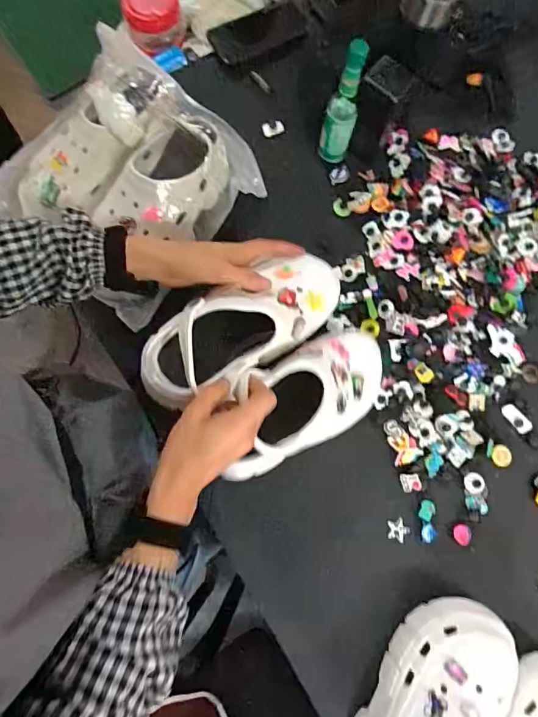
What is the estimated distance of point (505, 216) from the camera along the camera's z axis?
2.054 ft

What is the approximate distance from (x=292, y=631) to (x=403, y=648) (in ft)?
0.464

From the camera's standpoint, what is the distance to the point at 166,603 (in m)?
0.348

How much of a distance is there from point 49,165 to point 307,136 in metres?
0.353

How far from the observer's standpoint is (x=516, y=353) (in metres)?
0.607

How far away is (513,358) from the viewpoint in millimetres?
607

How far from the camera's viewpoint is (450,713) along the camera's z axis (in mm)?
449

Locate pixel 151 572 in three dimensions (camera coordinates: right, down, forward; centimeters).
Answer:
(-9.5, 17.2, 35.6)

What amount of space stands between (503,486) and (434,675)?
9.46 inches

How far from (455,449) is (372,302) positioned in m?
0.225

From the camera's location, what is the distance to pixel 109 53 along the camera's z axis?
2.019ft

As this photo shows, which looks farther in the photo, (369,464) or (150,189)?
(369,464)

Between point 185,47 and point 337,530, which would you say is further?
point 185,47

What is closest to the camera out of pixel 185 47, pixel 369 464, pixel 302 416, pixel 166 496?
pixel 166 496

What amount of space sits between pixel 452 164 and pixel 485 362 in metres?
0.291

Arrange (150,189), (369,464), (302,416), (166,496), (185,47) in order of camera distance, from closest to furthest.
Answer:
(166,496) < (302,416) < (150,189) < (369,464) < (185,47)

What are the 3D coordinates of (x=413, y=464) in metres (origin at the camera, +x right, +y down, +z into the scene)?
(0.187, 0.137, 0.573)

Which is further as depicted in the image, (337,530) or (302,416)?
(337,530)

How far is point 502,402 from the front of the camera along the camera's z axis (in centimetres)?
59.5

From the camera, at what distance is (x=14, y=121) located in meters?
0.755

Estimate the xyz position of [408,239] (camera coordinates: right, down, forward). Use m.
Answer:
(0.197, -0.167, 0.623)

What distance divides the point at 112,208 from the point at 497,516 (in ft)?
2.058

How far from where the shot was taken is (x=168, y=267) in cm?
45.2
